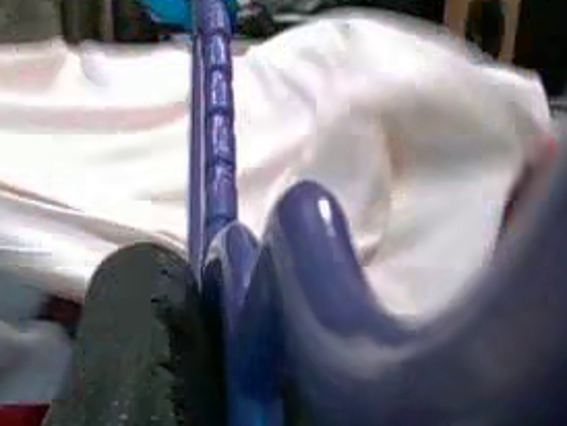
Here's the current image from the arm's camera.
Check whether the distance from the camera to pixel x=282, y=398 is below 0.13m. yes
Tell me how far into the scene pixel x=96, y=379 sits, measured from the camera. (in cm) ~6.5cm
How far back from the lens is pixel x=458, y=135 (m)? ~0.405m
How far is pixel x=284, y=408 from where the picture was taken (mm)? ~69mm
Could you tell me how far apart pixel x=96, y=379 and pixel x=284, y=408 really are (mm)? ~16mm
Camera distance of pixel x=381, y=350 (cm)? ~6.7cm
